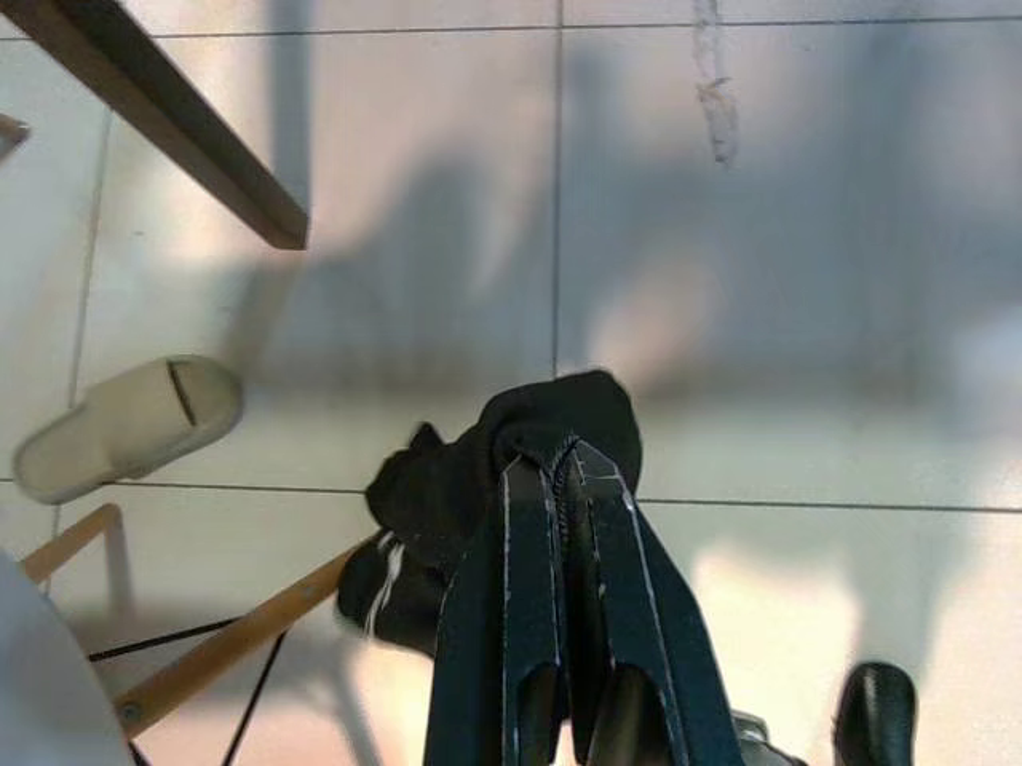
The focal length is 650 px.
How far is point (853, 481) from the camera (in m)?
0.685
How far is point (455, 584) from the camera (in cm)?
7.6
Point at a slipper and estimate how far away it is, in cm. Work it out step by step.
Position in the image: (171, 406)
Edge pixels: (103, 383), (147, 472)
Apparent size = √((147 − 103)² + (472 − 383)²) = 99 px
True size ≈ 10.2 cm
Distance = focal length × true size ÷ apparent size = 650 × 10.2 ÷ 99 = 67.0 cm
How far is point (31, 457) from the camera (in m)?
0.672
